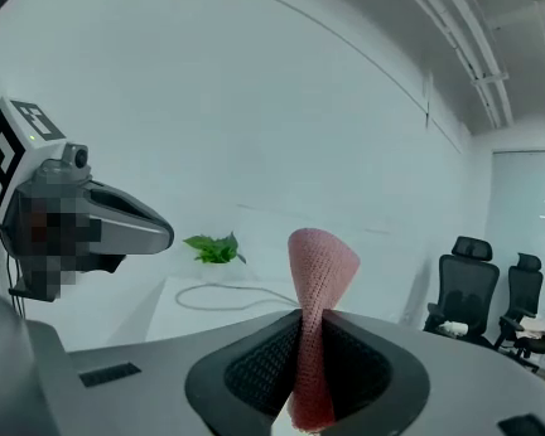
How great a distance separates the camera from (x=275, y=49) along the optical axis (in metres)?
0.738

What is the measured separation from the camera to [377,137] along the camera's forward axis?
987 mm

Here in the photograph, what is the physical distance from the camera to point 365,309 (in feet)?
3.671

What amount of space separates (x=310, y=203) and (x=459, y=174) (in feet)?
6.496

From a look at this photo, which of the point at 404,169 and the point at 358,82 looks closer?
the point at 358,82

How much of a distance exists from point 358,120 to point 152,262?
1.206 metres

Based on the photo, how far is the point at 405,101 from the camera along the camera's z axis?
1.040m

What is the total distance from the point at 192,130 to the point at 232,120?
16.2cm

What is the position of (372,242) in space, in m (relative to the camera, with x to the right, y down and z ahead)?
(0.613, 0.157, 1.066)

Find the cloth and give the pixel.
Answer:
(319, 309)

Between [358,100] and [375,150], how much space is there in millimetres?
316

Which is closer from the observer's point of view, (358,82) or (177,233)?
(177,233)

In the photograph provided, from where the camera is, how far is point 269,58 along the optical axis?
739 mm

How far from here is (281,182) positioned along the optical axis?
840 mm

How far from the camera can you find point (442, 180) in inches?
51.27

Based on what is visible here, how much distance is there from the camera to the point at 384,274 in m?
1.142

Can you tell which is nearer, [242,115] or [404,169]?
[242,115]

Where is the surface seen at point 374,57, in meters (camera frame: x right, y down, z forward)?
(0.600, -1.073, 0.907)
